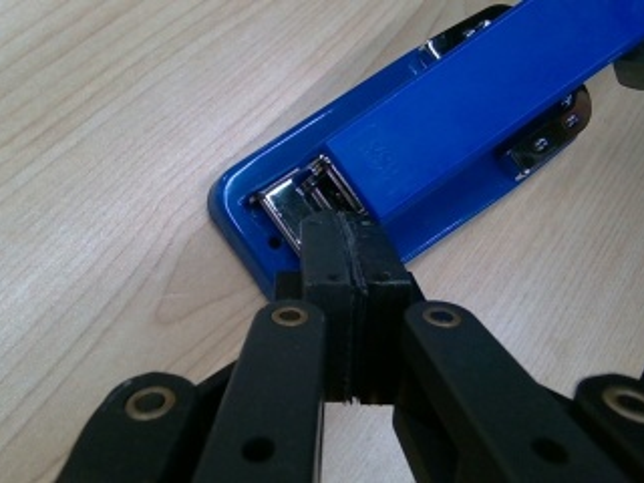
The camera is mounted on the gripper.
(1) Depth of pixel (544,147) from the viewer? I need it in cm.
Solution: 14.4 centimeters from the camera.
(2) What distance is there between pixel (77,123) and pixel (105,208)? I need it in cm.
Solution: It's about 2.6 centimeters.
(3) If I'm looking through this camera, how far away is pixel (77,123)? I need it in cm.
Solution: Somewhere near 11.8 centimeters.
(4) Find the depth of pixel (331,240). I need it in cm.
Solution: Close to 9.2 centimeters.
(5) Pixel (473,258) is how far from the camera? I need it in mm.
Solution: Close to 144 millimeters.
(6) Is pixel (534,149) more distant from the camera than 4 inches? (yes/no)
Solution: Yes
